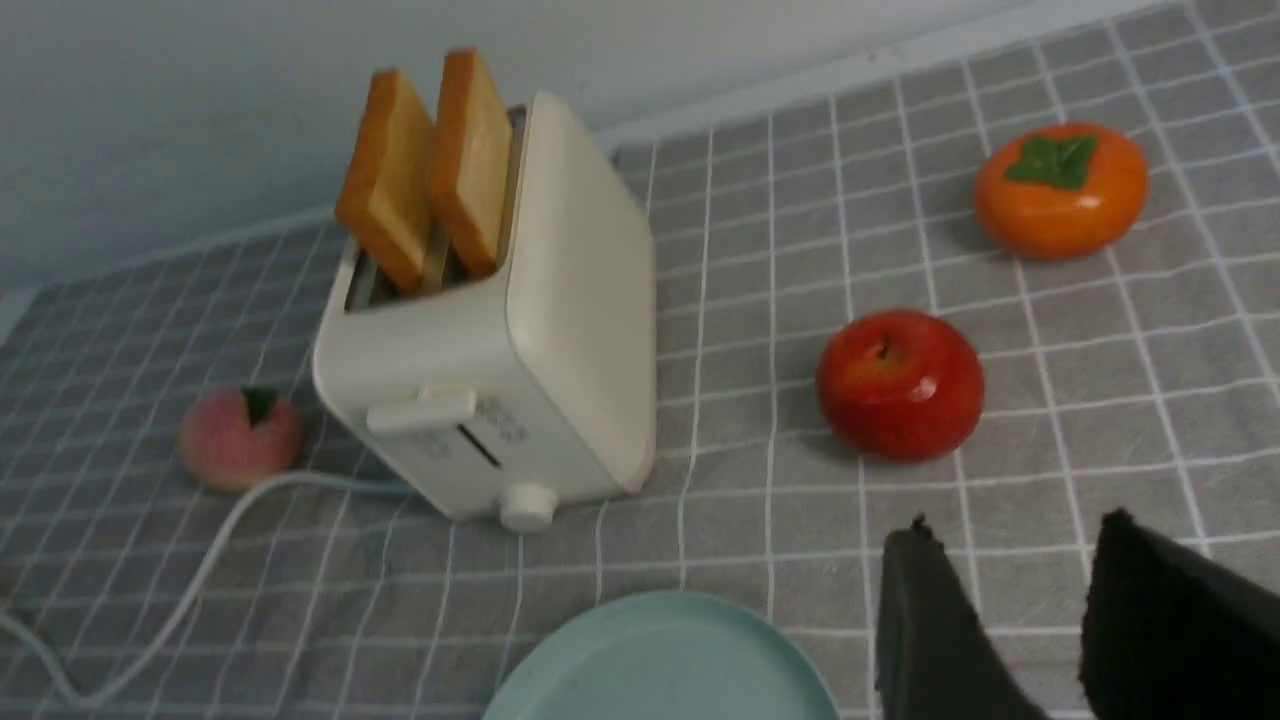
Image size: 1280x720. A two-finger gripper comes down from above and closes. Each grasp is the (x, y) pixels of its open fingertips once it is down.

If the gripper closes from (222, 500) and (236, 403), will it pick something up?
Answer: Yes

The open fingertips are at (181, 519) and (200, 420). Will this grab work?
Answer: No

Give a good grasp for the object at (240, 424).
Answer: [[232, 492], [290, 384]]

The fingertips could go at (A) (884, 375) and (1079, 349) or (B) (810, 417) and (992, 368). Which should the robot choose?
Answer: B

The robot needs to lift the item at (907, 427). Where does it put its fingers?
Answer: [[809, 397], [996, 380]]

